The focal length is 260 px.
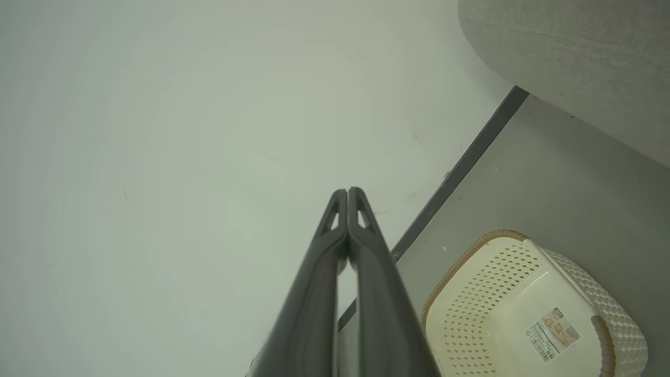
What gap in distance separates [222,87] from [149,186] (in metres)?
0.326

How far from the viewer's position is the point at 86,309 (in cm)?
95.5

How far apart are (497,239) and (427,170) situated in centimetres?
29.1

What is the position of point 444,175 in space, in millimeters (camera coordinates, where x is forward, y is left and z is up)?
(659, -281, 30)

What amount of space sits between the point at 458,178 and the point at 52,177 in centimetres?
97.8

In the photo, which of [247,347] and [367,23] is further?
[247,347]

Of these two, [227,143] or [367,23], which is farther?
[227,143]

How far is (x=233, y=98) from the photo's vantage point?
501 mm

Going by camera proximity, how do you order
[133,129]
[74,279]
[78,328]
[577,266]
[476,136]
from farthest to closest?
[78,328], [74,279], [476,136], [133,129], [577,266]

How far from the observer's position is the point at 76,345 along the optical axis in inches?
45.42

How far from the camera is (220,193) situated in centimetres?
65.3

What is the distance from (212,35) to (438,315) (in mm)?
644

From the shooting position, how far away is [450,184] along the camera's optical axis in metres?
0.674

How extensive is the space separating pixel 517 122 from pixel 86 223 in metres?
1.094

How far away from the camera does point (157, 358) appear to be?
1326 mm

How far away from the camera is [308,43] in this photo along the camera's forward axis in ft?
1.474

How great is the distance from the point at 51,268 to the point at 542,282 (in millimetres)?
1305

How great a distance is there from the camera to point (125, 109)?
49.6 cm

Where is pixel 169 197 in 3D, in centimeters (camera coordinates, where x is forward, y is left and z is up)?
(64.5, 41.5, -2.7)

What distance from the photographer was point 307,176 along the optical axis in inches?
25.07

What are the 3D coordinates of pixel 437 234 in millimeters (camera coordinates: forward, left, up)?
(718, -286, -133)

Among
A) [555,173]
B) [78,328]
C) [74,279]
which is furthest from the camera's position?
[78,328]
